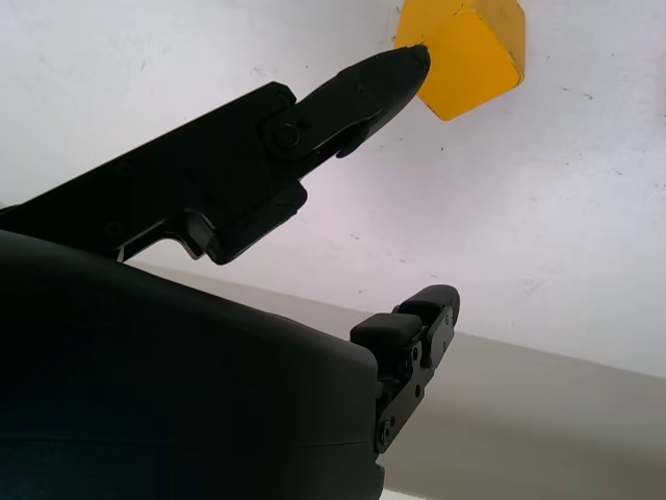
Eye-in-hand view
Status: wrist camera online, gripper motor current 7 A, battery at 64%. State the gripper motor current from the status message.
The gripper motor current is 7 A.

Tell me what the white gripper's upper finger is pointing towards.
The gripper is actually black, not white, and its upper finger points towards a yellow block.

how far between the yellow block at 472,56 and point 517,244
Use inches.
10.0 inches

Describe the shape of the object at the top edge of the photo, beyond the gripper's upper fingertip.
Cube-like block

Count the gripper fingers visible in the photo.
There are two gripper fingers visible.

